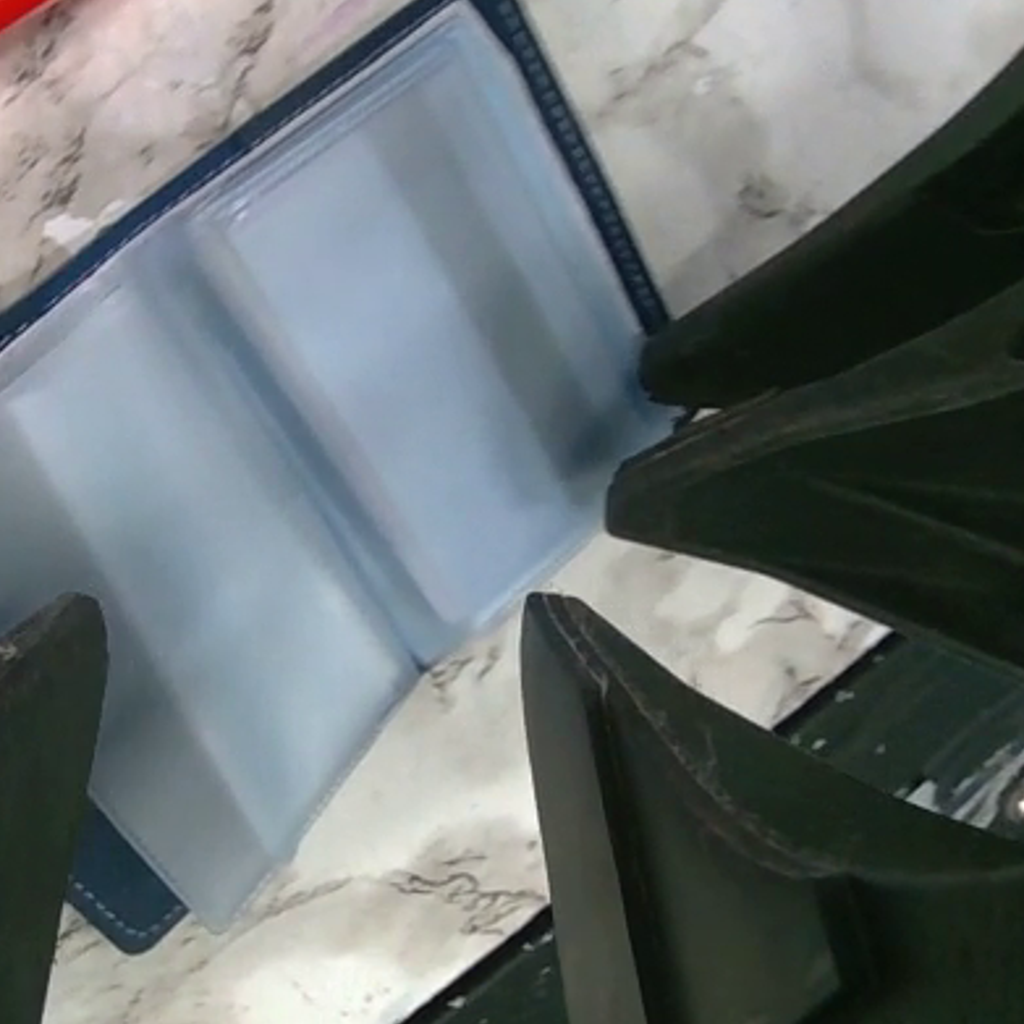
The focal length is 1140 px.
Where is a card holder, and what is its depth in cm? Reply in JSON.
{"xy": [281, 436], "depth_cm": 18.9}
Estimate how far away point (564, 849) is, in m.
0.121
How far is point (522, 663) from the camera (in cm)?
15.1
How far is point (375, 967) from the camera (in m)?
0.235
